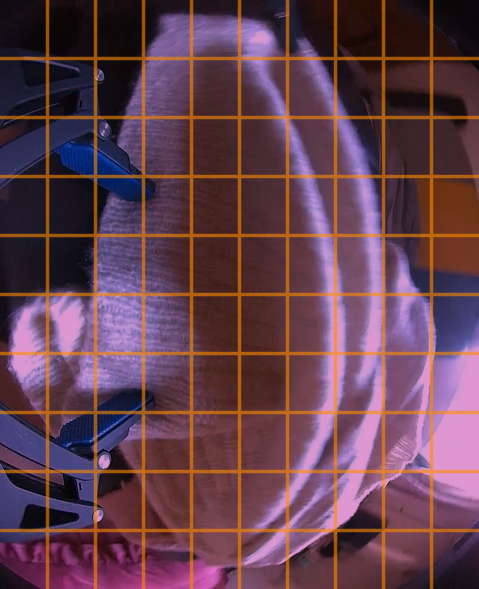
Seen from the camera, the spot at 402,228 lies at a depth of 535 mm.
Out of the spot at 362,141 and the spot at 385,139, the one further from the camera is the spot at 385,139.
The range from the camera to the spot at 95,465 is 51 mm.
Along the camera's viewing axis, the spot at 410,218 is 579 mm out.
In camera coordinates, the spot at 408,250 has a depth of 568 mm.
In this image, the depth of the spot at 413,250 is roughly 612 mm.
